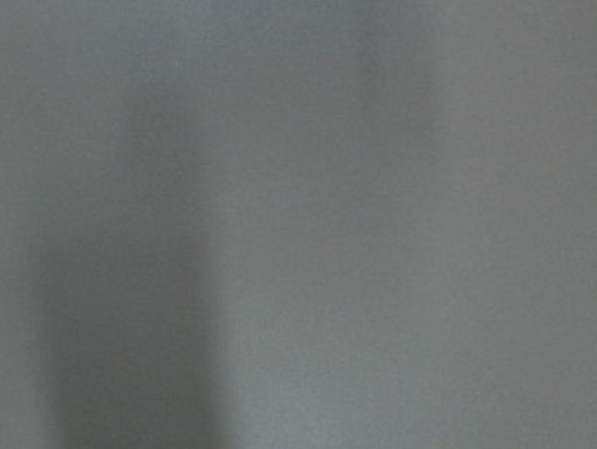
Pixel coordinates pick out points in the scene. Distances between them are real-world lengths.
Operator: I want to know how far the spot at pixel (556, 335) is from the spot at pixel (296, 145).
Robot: distance from the spot at pixel (556, 335) to the spot at pixel (296, 145) is roughly 0.171 meters
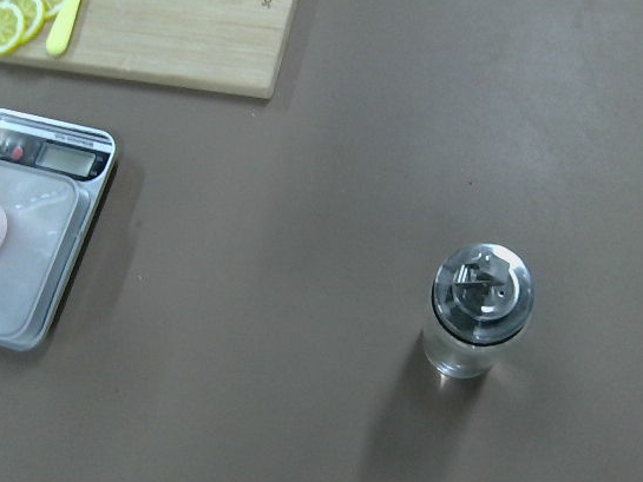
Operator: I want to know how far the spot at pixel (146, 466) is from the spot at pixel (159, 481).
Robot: distance from the spot at pixel (146, 466) to the spot at pixel (159, 481) is roughly 0.016 meters
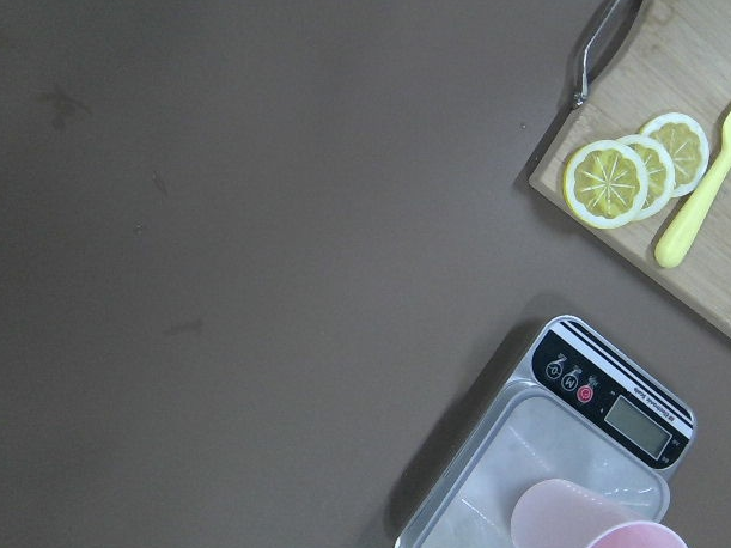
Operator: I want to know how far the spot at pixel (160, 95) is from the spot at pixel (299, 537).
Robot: distance from the spot at pixel (160, 95) to the spot at pixel (299, 537) is roughly 0.294 meters
